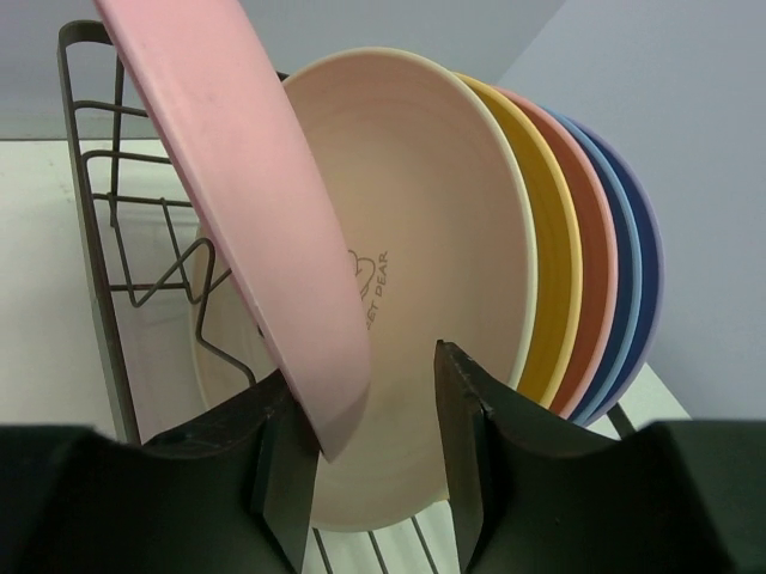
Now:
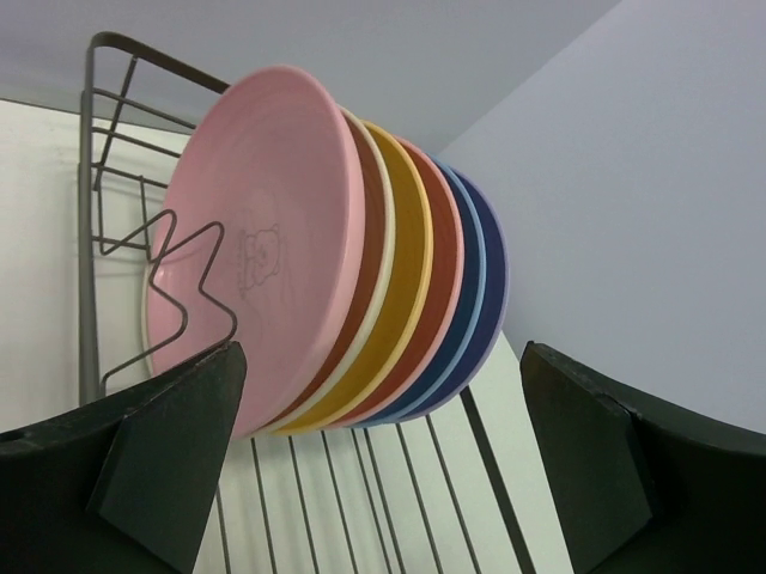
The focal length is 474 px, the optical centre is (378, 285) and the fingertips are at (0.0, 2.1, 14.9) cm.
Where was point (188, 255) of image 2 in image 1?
[237, 288]
